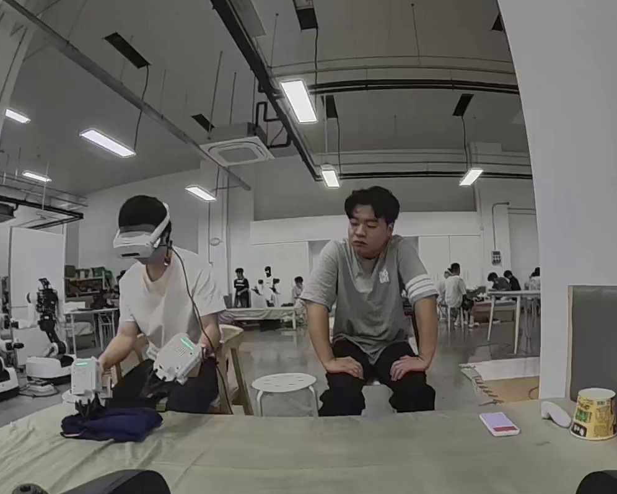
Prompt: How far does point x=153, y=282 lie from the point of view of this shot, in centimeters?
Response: 135

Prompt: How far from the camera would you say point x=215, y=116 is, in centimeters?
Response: 767

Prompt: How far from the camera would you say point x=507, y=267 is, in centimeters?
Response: 733

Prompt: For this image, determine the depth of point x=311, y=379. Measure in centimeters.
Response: 153

